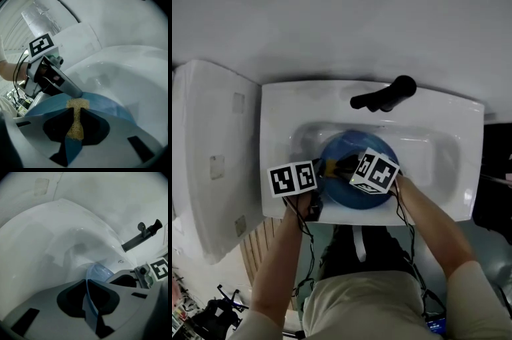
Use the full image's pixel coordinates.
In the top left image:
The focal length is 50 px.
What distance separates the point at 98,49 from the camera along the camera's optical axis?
0.30 meters

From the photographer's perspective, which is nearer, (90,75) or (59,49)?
(90,75)

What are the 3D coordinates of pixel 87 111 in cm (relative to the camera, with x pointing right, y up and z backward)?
(0.8, -5.0, -8.2)

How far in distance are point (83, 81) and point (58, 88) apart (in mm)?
130

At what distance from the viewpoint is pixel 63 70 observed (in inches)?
12.25

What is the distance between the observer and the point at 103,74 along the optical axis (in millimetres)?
175

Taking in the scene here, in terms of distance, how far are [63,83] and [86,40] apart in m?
0.32

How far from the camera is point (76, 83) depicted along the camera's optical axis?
21.1cm

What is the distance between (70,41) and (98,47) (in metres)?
0.19

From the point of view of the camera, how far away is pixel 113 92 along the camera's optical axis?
0.14 m

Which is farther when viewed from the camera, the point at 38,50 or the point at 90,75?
the point at 90,75

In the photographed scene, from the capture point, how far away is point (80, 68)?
20.9 cm

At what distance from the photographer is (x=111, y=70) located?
0.14 metres

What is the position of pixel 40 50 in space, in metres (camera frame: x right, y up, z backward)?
(-0.082, 0.066, -0.064)

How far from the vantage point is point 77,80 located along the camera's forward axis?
0.689 feet

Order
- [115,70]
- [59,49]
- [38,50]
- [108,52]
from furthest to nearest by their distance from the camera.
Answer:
[59,49], [108,52], [115,70], [38,50]

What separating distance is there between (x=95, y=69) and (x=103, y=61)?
0.04 metres
